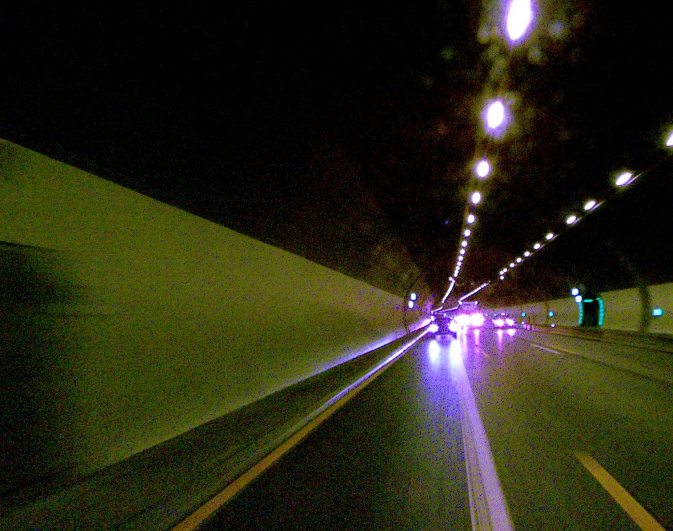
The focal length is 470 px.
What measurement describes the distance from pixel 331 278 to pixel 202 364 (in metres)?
7.83

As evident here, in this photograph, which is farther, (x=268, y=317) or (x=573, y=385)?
(x=268, y=317)

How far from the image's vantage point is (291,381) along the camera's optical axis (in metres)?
10.8

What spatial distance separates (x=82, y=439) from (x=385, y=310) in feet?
75.5

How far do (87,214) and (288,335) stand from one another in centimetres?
628

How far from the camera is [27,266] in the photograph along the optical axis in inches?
199

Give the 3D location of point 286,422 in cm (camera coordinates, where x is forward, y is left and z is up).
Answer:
(755, 71, -246)

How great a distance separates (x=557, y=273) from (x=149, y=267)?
45.8 meters

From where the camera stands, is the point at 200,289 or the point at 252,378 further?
the point at 252,378

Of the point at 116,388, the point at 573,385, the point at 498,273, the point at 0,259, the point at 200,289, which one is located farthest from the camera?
the point at 498,273

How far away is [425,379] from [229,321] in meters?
5.52

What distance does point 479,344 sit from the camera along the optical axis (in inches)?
891

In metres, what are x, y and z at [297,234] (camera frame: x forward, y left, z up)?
(11.31, 0.73, 0.68)

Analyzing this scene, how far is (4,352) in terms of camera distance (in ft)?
15.5

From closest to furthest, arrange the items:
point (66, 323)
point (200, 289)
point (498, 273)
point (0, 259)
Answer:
point (0, 259)
point (66, 323)
point (200, 289)
point (498, 273)

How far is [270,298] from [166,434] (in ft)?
14.9

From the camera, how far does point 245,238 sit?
9.06 metres

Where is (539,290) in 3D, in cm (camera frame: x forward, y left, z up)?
(5895, -2718, -308)

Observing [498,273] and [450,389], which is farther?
[498,273]

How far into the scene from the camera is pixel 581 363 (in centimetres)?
1207

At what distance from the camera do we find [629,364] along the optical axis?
11.3 meters

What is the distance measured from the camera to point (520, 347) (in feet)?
61.8

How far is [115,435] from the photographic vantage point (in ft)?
18.4
